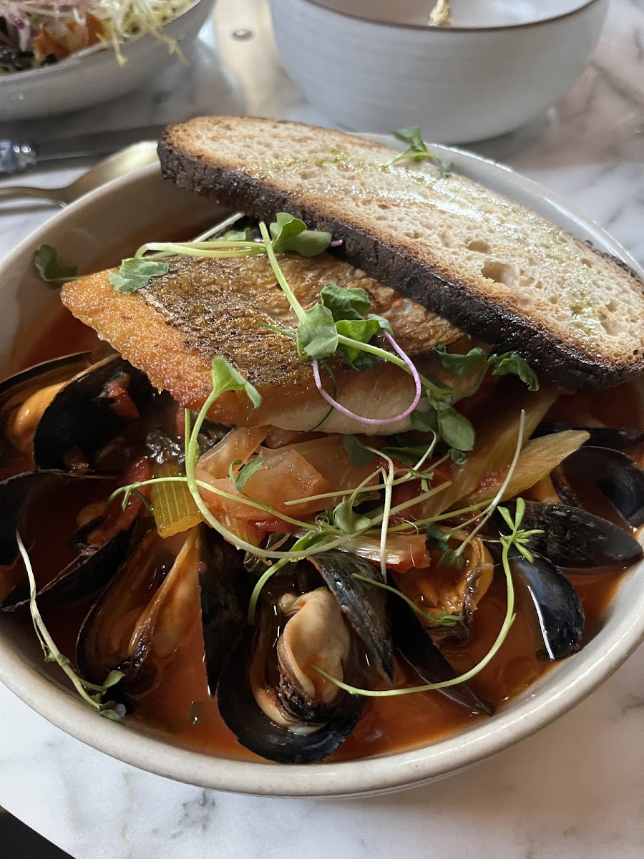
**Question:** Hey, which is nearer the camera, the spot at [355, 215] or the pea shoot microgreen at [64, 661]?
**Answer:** the pea shoot microgreen at [64, 661]

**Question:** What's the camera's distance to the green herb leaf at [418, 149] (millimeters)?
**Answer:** approximately 340 mm

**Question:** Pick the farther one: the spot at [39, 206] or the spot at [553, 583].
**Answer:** the spot at [39, 206]

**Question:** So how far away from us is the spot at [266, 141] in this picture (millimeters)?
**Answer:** approximately 342 mm

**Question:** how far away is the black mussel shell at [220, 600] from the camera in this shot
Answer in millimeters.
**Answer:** approximately 255 mm

